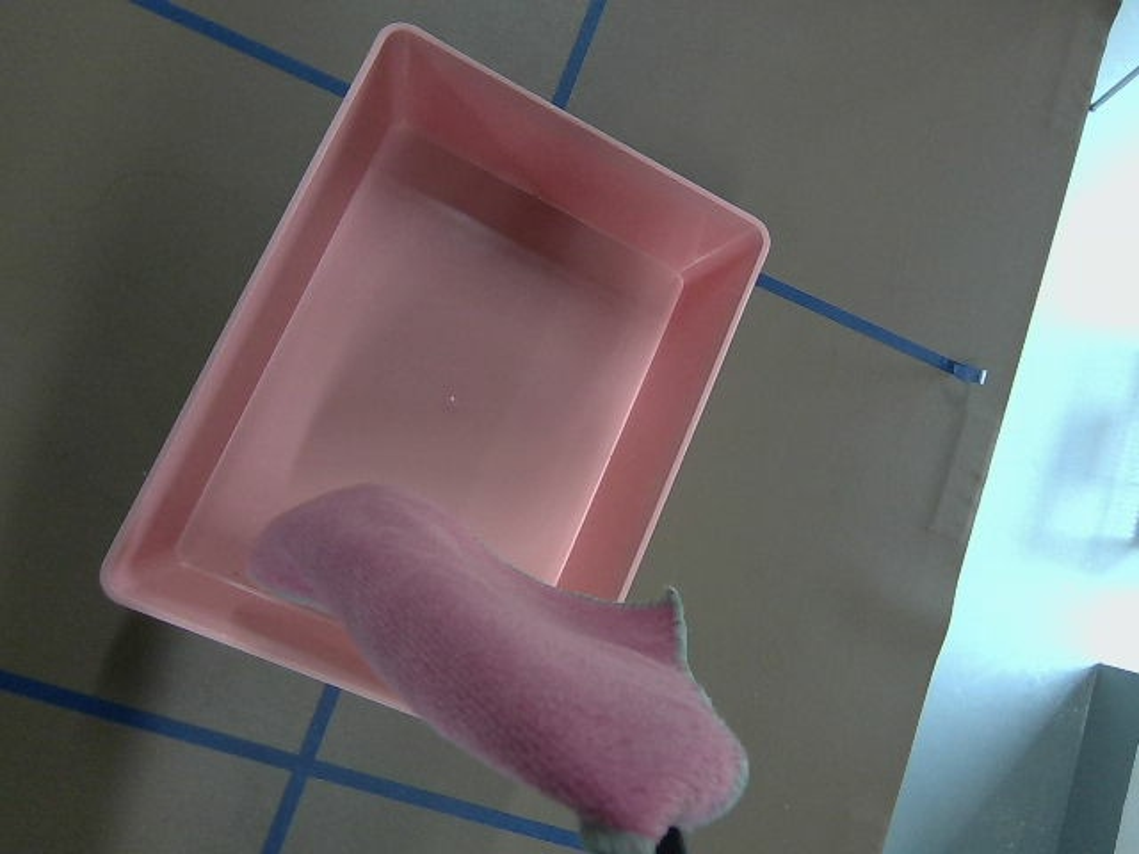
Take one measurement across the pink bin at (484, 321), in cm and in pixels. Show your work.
Real size ~ 24.4 cm
Opposite edges: (240, 301), (655, 515)
Size in the image = sqrt((655 - 240)**2 + (515 - 301)**2) = 467 px
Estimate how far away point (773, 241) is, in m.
0.594
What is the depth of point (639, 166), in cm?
47.1
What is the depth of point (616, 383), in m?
0.558
